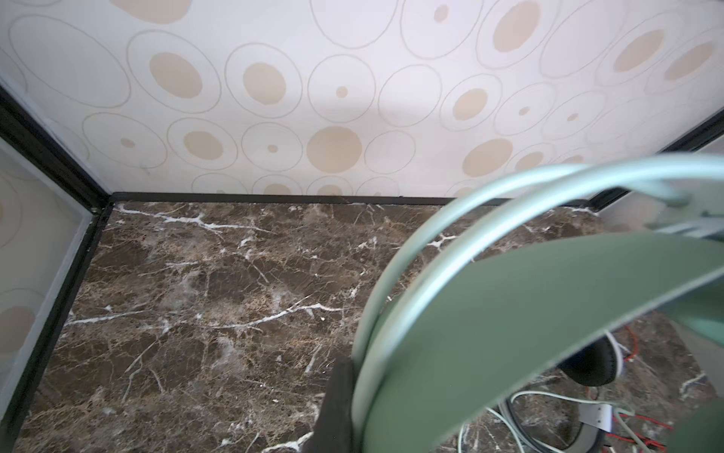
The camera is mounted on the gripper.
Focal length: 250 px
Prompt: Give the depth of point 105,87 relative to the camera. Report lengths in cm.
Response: 33.6 cm

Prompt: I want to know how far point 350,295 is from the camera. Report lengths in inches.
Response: 17.6 in

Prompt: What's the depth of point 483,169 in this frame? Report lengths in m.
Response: 0.575 m

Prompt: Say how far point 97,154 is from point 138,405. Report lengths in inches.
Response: 14.4 in

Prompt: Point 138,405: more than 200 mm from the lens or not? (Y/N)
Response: Y

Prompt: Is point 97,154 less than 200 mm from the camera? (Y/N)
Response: N

